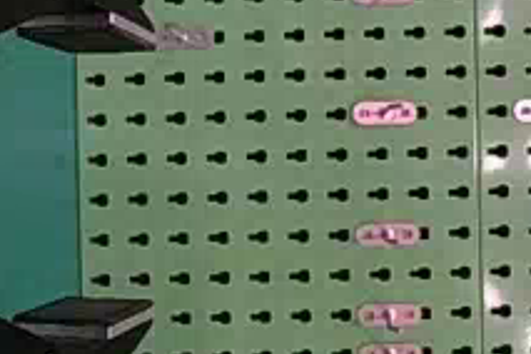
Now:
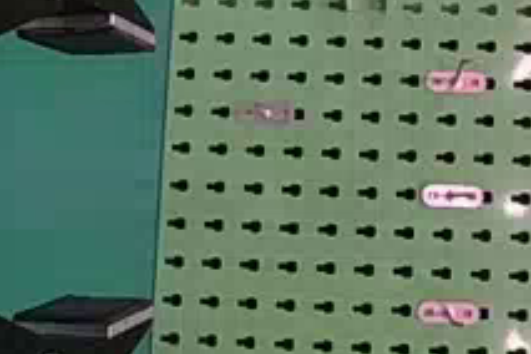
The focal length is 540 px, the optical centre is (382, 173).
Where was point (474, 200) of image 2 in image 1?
[408, 116]
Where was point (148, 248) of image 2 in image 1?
[70, 188]
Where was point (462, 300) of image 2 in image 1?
[401, 221]
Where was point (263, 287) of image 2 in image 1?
[193, 221]
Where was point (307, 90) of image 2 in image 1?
[226, 11]
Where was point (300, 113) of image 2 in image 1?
[220, 36]
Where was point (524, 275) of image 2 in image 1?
[464, 191]
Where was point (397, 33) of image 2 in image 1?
out of view
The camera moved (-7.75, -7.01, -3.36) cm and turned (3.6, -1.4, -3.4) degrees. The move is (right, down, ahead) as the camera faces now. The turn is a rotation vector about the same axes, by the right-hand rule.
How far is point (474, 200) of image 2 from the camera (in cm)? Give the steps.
In image 1: (408, 116)
Lens distortion: small
Without the rotation = (408, 116) rotated by (-3.6, 1.4, 3.4) degrees = (423, 152)
Disparity in x = 423 - 474 = -51 px
Pixels from centre = 423 - 382 = 41 px
Depth = (focal length * move right - pixels from centre * move ahead) / disparity = (540 * (-7.75) - 41 * (-3.36)) / (-51) = (-4185 - (-137.76)) / (-51) = -4047.24 / (-51) = 79.4 cm
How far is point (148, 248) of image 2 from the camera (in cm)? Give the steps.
In image 1: (70, 188)
Lens distortion: small
Without the rotation = (70, 188) rotated by (-3.6, 1.4, 3.4) degrees = (85, 204)
Disparity in x = 85 - 148 = -63 px
Pixels from centre = 85 - 382 = -297 px
Depth = (focal length * move right - pixels from centre * move ahead) / disparity = (540 * (-7.75) - (-297) * (-3.36)) / (-63) = (-4185 - 997.92) / (-63) = -5182.92 / (-63) = 82.3 cm
